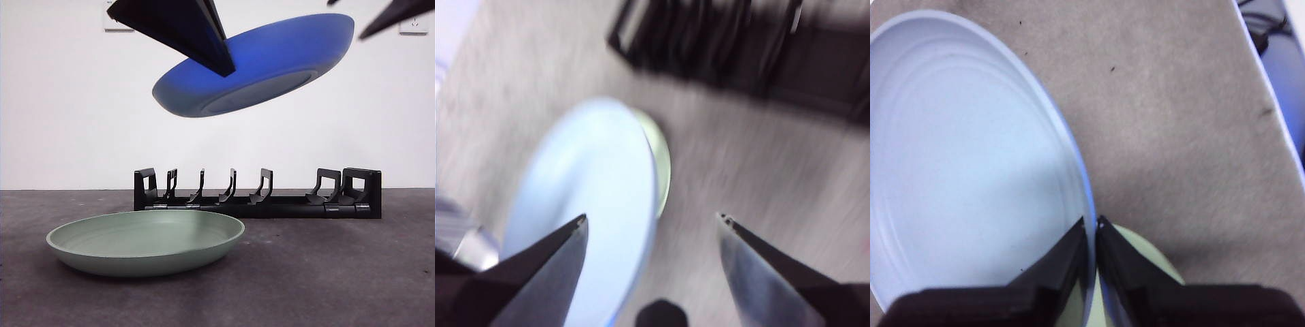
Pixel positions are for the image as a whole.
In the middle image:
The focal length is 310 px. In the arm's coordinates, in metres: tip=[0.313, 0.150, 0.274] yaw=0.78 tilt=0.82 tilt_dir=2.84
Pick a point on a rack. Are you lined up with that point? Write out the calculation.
Rack: pixel (726, 47)
Going straight down, the gripper lands at: (761, 259)
Gap right in the picture ~ -0.008 m
Gap up in the picture ~ 0.250 m
Picture right, in the arm's axes = (cos(yaw), sin(yaw)) = (cos(0.78), sin(0.78)) = (0.711, 0.703)
Picture up, in the arm's axes = (-sin(yaw), cos(yaw)) = (-0.703, 0.711)
Move = gap right * picture right + gap up * picture up = -0.008 * (0.711, 0.703) + 0.250 * (-0.703, 0.711) = (-0.181, 0.172) m
Target = tip + move = (0.313, 0.150) + (-0.181, 0.172) = (0.132, 0.322) m
Length of the move = sqrt((-0.181)**2 + 0.172**2) = 0.250 m
Lined up (within 0.02 m)? 0.250 >= 0.02, so no
